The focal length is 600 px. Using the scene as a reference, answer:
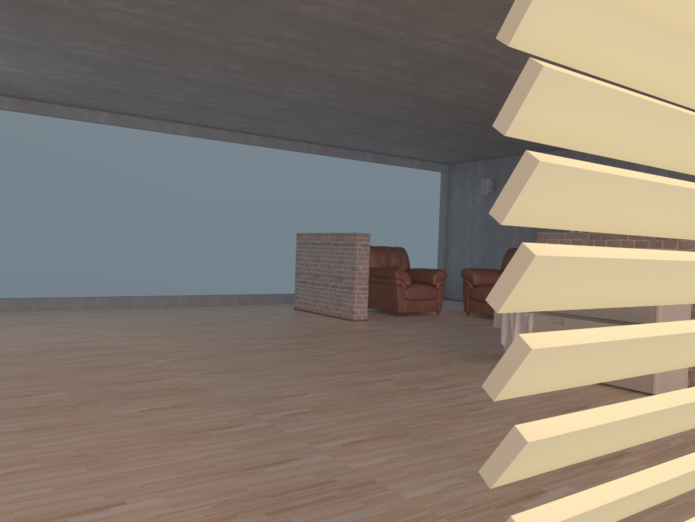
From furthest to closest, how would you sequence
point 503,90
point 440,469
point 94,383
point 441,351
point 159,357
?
point 503,90 → point 441,351 → point 159,357 → point 94,383 → point 440,469

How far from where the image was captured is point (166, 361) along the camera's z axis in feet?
14.4

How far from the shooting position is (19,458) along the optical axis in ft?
7.70

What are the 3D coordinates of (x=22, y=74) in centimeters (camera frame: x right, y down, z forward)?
(-322, -184, 595)

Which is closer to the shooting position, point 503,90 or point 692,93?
point 692,93

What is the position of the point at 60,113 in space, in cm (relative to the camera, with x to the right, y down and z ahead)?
(-347, -177, 727)

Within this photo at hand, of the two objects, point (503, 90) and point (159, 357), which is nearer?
point (159, 357)

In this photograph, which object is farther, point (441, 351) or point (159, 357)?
point (441, 351)

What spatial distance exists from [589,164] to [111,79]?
635cm

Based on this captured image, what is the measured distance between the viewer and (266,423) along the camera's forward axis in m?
2.93

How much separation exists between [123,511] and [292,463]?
2.25 feet

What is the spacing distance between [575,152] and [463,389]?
20.5 ft

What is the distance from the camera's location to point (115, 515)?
1.89 meters

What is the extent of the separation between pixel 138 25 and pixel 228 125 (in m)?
3.64

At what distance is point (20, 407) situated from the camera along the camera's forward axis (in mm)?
3054

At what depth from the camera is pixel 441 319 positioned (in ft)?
25.5

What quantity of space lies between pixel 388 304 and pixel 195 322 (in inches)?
103

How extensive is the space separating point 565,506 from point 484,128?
771cm

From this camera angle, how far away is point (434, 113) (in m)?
7.02

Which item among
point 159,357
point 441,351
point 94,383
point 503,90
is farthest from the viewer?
point 503,90

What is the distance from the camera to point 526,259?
0.42m

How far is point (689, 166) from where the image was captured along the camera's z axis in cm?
59

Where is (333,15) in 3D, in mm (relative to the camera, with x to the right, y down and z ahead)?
(-96, -1696, 4171)
